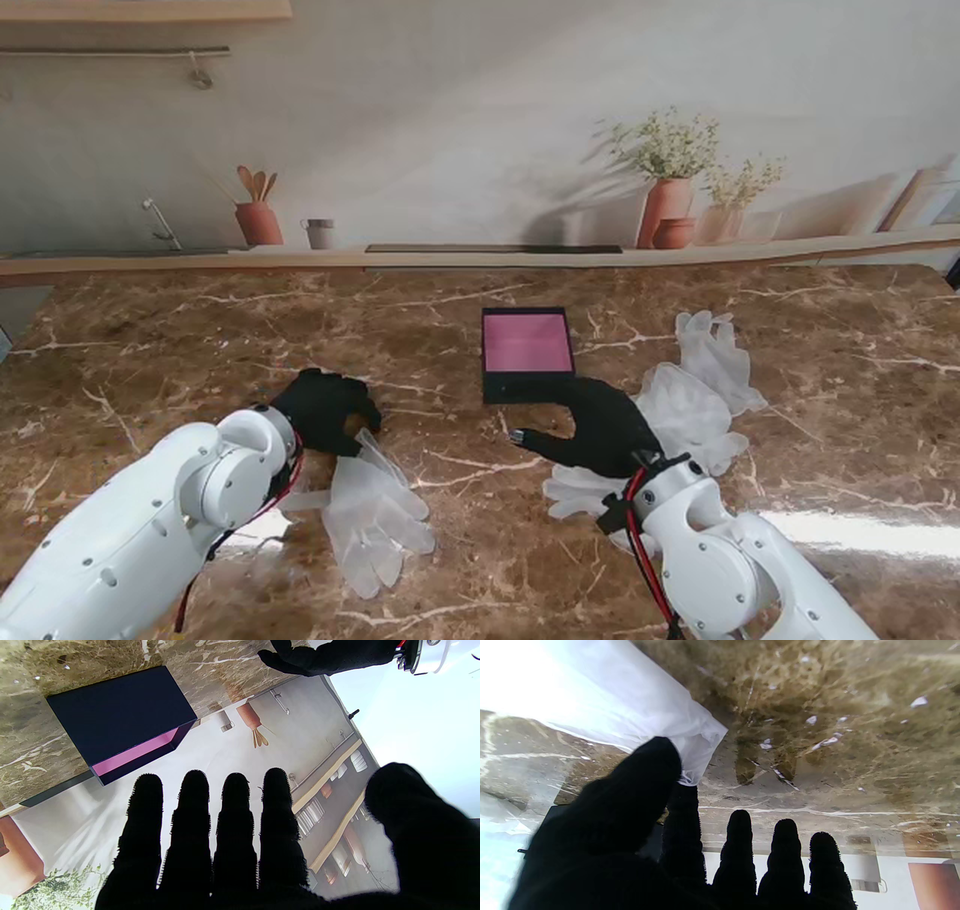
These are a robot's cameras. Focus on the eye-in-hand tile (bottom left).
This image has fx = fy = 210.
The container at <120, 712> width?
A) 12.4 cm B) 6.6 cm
A
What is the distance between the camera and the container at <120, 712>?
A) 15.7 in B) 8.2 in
B
